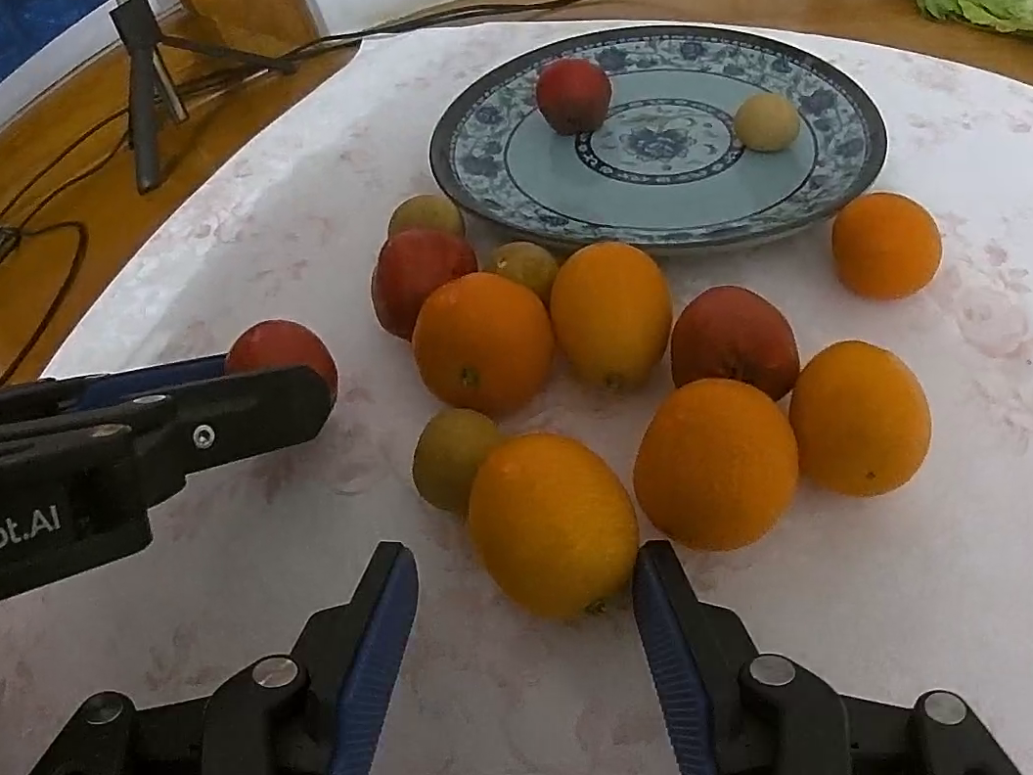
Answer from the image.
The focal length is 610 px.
Question: If the robot picked up the blue-and-white patterned plate located at 664,179 and carried it over to the orange located at 719,453, would it move up or down in the image?
[a] up [b] down
Answer: [b] down

Question: To drag the blue-and-white patterned plate located at 664,179 across to the yellow fruit located at 551,520, does it go up or down in the image?
[a] up [b] down
Answer: [b] down

Question: depth relative to the camera, the red fruit located at 415,263 vs the orange located at 719,453: farther or closer?
[a] closer [b] farther
Answer: [b] farther

Question: As seen in the frame, should the orange located at 719,453 be carried up or down to reach the red fruit located at 415,263?
[a] up [b] down
Answer: [a] up

